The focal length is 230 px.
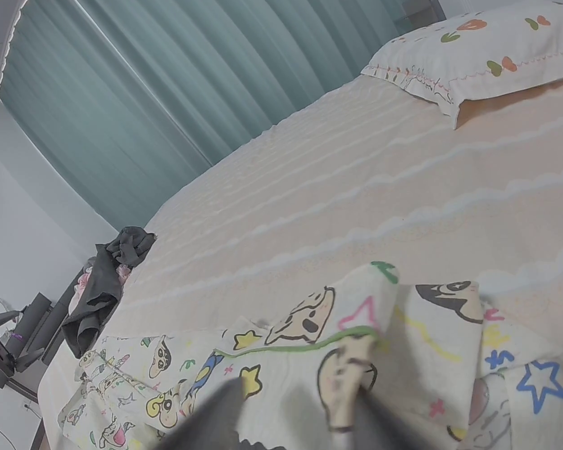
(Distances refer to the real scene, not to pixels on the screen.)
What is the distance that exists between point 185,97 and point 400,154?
5.370ft

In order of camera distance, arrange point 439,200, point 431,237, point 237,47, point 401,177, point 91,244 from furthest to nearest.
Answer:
point 91,244, point 237,47, point 401,177, point 439,200, point 431,237

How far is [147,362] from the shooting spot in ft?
0.747

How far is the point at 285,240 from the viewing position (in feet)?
0.878

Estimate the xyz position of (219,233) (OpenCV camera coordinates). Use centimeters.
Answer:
(-11.2, 1.4, 41.7)

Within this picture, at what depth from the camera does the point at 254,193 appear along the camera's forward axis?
0.466 m

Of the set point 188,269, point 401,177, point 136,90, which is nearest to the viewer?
point 401,177

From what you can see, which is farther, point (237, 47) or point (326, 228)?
point (237, 47)

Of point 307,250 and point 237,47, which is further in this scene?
point 237,47

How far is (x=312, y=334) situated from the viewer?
0.108 meters

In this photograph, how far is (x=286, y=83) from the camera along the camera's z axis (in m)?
1.336

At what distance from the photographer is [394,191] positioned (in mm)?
218

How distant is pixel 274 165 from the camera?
1.777 feet

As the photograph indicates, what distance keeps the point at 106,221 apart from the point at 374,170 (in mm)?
2993

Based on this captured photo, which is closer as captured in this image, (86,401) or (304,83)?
(86,401)

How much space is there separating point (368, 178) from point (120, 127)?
2.106 meters

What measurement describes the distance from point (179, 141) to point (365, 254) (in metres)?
1.826

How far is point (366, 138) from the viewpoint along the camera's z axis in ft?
1.175

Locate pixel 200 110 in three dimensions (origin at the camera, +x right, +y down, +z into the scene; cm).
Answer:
(-55.3, -80.1, 150.3)

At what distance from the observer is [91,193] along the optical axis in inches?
83.65

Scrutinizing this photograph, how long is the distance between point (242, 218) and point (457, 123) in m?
0.345

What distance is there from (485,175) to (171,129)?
1882mm

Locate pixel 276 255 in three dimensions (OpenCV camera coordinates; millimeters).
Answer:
(-6, 33, 253)
